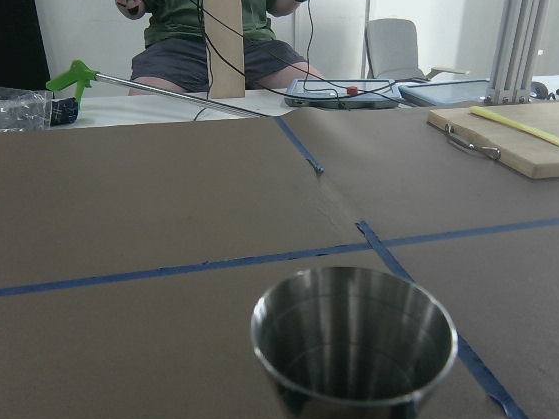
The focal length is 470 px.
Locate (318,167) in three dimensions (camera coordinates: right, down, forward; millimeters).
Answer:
(44, -47, 519)

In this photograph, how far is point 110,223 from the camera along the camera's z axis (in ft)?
1.34

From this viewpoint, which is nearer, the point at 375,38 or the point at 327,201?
the point at 327,201

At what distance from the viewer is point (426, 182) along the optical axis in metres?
0.48

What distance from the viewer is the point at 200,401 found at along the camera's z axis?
23.5cm

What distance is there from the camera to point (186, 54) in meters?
1.50

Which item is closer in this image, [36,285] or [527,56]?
[36,285]

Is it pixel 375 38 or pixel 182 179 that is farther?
pixel 375 38

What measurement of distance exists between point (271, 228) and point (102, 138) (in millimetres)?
341

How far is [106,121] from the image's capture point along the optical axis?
108.4cm

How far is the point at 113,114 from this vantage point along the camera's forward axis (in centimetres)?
113.4

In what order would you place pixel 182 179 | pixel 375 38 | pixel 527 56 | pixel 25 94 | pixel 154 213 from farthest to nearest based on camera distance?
pixel 375 38, pixel 25 94, pixel 527 56, pixel 182 179, pixel 154 213

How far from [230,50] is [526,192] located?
3.121 feet

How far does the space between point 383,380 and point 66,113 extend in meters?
1.05

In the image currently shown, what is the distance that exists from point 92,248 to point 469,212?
32.5 centimetres

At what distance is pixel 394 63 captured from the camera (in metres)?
2.31

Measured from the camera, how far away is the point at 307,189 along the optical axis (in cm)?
46.9

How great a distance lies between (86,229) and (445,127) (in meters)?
0.47

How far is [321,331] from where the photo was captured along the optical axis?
0.19 meters

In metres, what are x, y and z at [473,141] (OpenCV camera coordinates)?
(0.243, -0.085, 0.576)

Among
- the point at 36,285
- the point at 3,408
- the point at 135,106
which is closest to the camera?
the point at 3,408

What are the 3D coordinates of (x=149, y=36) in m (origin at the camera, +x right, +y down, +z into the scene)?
(-0.443, -0.591, 1.603)

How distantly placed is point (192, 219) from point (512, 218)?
0.931ft
